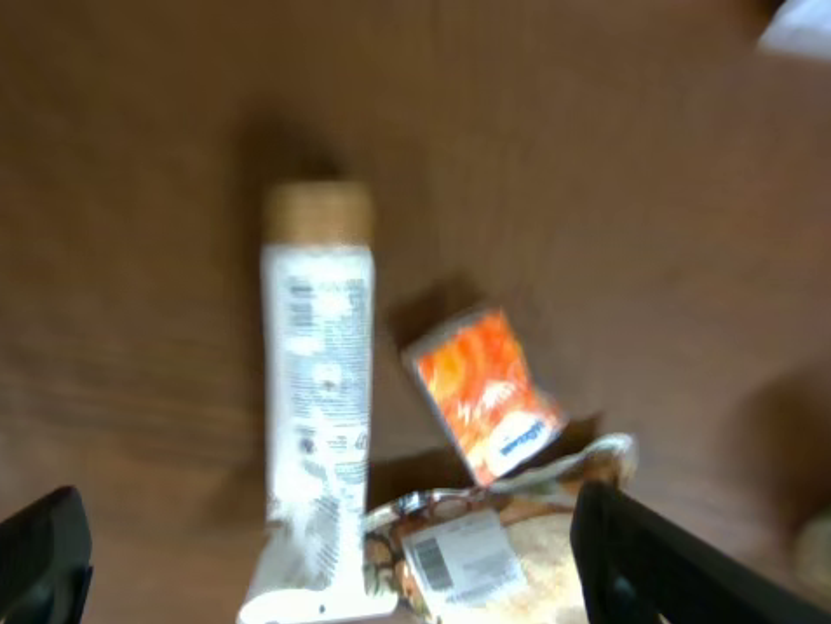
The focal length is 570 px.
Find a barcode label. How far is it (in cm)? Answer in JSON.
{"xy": [466, 567], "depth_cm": 26.9}
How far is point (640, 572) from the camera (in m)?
0.075
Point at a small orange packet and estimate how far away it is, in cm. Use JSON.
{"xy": [466, 363], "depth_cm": 27.1}
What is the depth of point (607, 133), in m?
0.289
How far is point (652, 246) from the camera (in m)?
0.298
